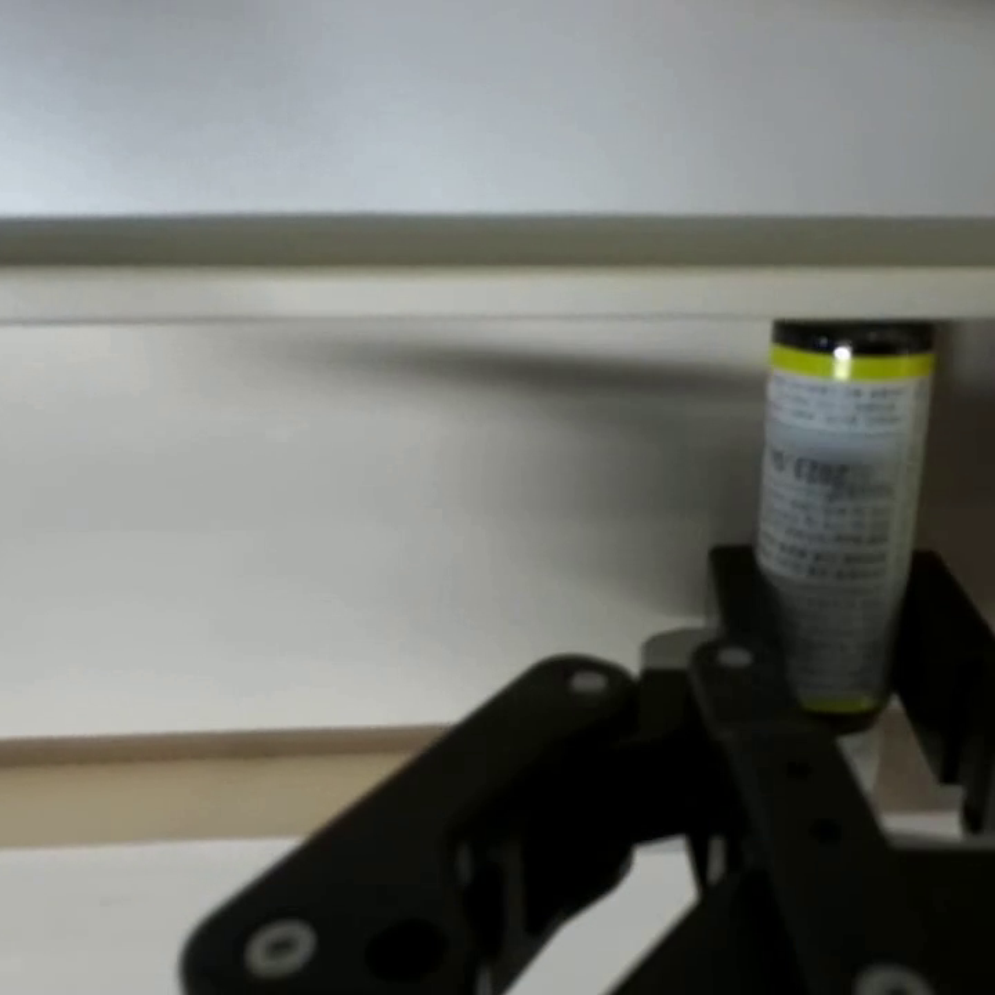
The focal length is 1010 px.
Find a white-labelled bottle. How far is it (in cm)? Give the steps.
Pixel: (843, 477)
Endpoints: (760, 507), (915, 521)
Apparent size = √((915 − 760)² + (521 − 507)²) = 156 px
True size ≈ 2.3 cm
Distance from the camera = focal length × true size ÷ apparent size = 1010 × 2.3 ÷ 156 = 14.9 cm
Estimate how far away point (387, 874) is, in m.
0.088
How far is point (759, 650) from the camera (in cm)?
12.8
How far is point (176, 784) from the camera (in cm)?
17.9
